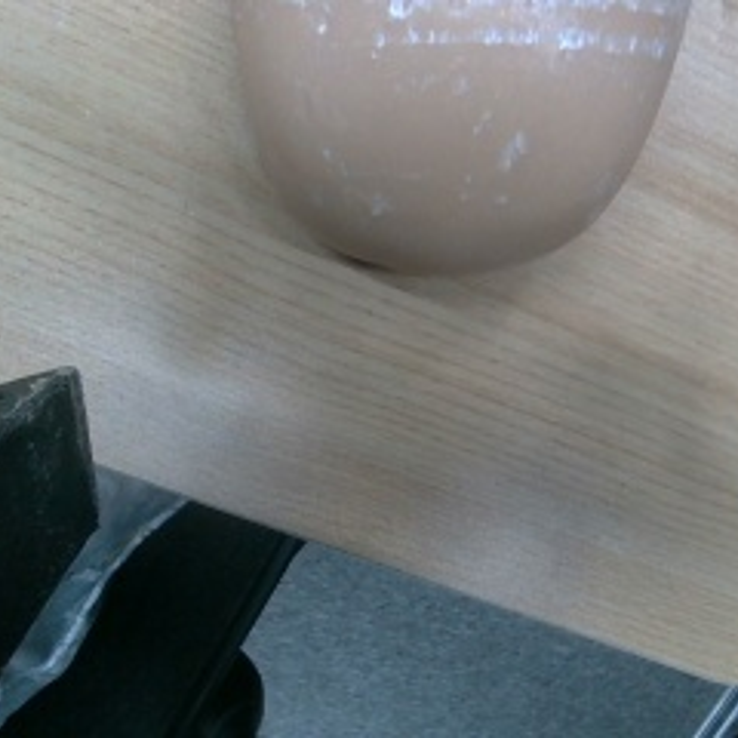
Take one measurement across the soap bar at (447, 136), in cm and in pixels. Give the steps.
True size ≈ 5.0 cm
Opposite edges: (256, 136), (644, 136)
Size in pixels = 644 − 256 = 388 px
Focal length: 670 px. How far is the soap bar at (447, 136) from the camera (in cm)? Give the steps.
Depth = focal length × true size / size in pixels = 670 × 5.0 / 388 = 8.6 cm
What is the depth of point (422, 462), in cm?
12.4
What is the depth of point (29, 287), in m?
0.113
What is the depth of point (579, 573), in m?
0.131
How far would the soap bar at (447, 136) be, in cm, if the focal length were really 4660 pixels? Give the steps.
Depth = focal length × true size / size in pixels = 4660 × 5.0 / 388 = 60.1 cm
